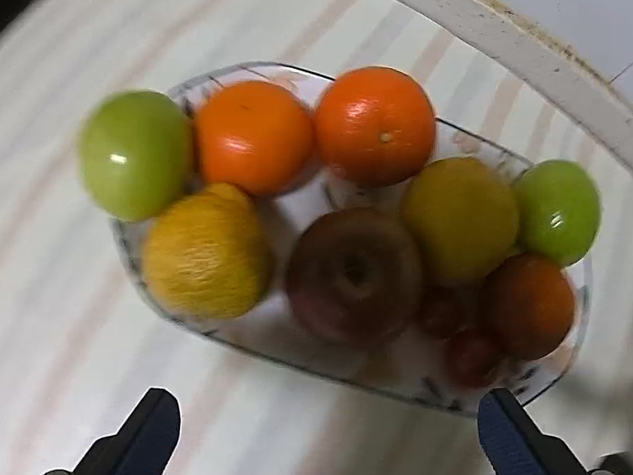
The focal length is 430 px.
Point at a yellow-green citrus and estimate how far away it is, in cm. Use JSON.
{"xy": [459, 218], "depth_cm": 18.6}
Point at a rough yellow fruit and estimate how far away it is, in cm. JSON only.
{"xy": [206, 252], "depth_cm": 16.0}
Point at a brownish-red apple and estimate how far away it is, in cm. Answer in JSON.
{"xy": [355, 274], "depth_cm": 16.8}
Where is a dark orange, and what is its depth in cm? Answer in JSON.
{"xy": [529, 305], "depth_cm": 18.8}
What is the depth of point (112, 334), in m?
0.205
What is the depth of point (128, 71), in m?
0.236
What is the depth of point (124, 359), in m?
0.204
